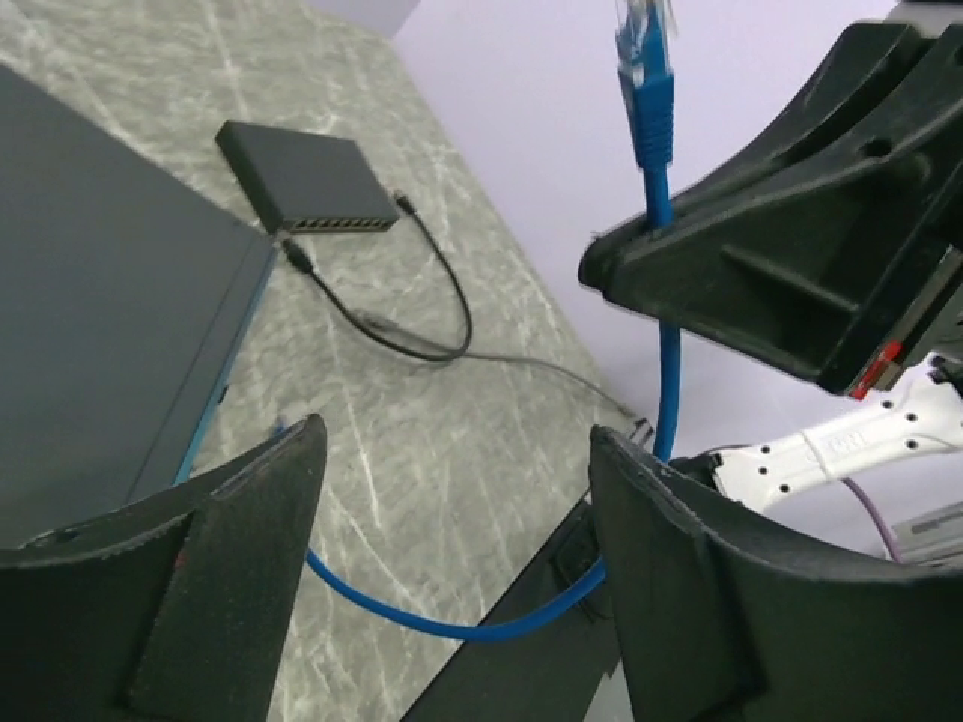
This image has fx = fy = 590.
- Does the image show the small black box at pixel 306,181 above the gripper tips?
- Yes.
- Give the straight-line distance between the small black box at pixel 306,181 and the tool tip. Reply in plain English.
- The straight-line distance between the gripper tips and the small black box at pixel 306,181 is 441 millimetres.
